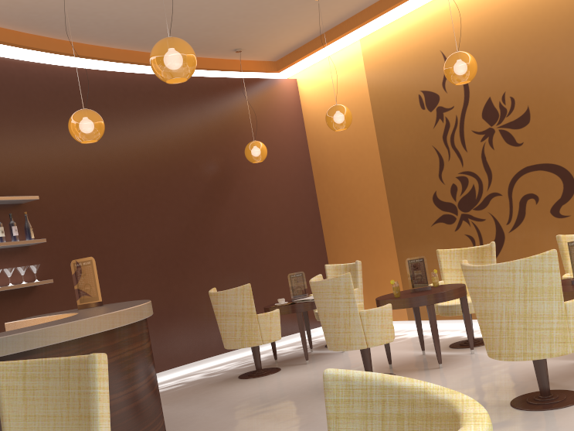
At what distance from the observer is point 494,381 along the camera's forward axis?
5.26 m

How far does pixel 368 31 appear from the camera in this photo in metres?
8.83

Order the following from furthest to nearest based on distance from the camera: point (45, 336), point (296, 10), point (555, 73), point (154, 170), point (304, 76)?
point (304, 76)
point (154, 170)
point (296, 10)
point (555, 73)
point (45, 336)

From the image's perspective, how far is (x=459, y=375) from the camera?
18.6ft

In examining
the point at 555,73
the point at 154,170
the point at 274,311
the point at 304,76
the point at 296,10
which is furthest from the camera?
the point at 304,76

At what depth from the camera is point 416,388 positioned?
1.31 meters

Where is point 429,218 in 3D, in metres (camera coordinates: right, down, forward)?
(1.77, 0.04, 8.42)

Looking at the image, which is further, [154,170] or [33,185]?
[154,170]

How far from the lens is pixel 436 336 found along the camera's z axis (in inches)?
240

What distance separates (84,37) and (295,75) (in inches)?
137

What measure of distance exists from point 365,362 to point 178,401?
198 cm

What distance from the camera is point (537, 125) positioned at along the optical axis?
7011 mm

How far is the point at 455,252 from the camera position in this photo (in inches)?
292

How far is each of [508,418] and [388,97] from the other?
210 inches

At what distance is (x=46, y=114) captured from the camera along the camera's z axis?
7779 mm

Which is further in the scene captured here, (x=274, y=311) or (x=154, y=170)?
(x=154, y=170)

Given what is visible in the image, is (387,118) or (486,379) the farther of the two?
(387,118)

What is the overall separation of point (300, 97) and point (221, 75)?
1.26 meters

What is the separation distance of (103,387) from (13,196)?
4.69 meters

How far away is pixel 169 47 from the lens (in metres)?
4.43

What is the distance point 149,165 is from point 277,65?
100 inches

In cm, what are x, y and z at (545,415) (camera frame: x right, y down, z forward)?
(161, 125, 416)

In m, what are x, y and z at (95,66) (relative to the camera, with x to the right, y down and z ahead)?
(-2.31, -1.80, 8.52)
